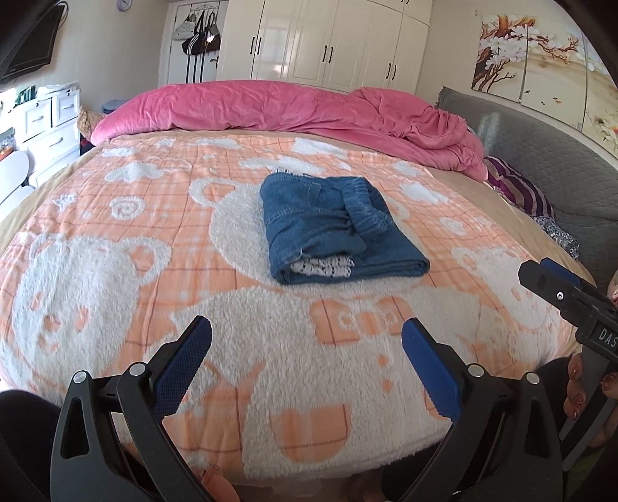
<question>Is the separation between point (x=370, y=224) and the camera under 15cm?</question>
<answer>No.</answer>
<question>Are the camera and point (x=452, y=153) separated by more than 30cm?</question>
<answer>Yes.</answer>
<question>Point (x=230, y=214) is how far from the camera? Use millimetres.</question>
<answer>Looks like 302mm.</answer>
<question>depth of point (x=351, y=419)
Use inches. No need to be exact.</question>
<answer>Its depth is about 6in.</answer>
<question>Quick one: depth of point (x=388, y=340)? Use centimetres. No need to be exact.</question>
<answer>19cm, roughly.</answer>
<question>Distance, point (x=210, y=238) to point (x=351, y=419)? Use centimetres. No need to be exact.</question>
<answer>About 23cm apart.</answer>
